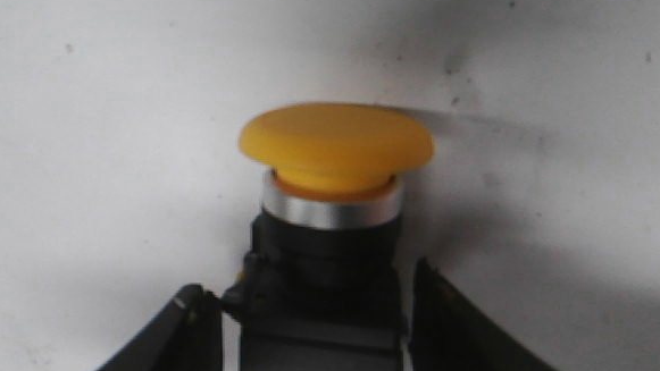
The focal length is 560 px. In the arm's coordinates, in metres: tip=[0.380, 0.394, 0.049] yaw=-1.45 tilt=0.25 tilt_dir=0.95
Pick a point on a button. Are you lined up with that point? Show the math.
Button: at (328, 286)
Spot straight below the gripper: (316, 322)
Error right in the picture ~ 0.004 m
Error up in the picture ~ 0.012 m
Picture right, in the arm's axes = (cos(yaw), sin(yaw)) = (cos(-1.45), sin(-1.45)) = (0.121, -0.993)
Picture up, in the arm's axes = (-sin(yaw), cos(yaw)) = (0.993, 0.121)
Move = error right * picture right + error up * picture up = 0.004 * (0.121, -0.993) + 0.012 * (0.993, 0.121) = (0.012, -0.003) m
Goal = tip + move = (0.380, 0.394) + (0.012, -0.003) = (0.392, 0.391) m
Distance to move = sqrt(0.012**2 + (-0.003)**2) = 0.012 m
Lined up (within 0.02 m)? 0.012 < 0.02, so yes
